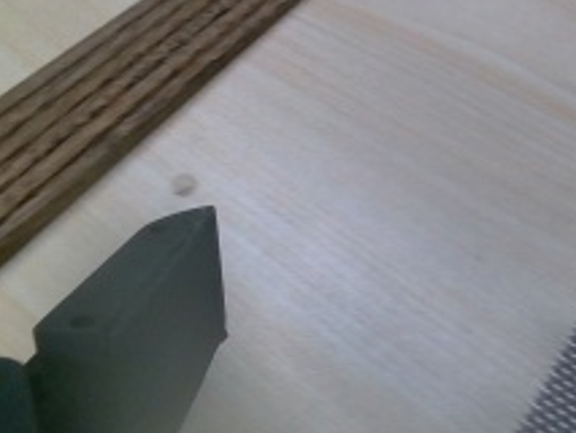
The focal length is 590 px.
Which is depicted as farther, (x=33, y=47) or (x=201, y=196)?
(x=33, y=47)

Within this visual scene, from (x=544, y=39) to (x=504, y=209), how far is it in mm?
58

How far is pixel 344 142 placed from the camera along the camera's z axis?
0.483 ft

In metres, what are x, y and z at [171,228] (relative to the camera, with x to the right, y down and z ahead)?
(-0.017, 0.002, 0.091)

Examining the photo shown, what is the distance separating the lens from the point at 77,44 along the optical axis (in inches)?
6.74

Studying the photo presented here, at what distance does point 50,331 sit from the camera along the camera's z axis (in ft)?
0.220

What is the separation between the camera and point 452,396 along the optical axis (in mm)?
114

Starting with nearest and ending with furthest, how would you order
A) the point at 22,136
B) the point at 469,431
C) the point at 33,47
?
the point at 469,431, the point at 22,136, the point at 33,47

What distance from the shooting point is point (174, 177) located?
0.150 metres

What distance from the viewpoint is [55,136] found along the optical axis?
0.155 metres

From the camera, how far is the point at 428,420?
0.112 metres

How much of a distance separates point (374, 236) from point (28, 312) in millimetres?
77

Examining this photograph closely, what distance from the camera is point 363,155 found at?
0.144 m

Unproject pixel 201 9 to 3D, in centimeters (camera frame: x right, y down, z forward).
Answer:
(-2.4, -5.9, 17.3)

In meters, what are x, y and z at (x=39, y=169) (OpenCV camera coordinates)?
(-0.058, -0.011, 0.151)

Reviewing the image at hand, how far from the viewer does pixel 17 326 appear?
0.137 metres

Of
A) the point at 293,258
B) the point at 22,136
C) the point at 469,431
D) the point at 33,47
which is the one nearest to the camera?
the point at 469,431

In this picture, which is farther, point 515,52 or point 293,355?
point 515,52

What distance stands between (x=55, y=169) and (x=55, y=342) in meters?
0.093

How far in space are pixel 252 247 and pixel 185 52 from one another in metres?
0.061

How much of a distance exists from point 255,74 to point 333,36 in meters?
0.025

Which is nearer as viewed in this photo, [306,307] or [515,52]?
[306,307]

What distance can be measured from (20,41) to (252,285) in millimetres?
106
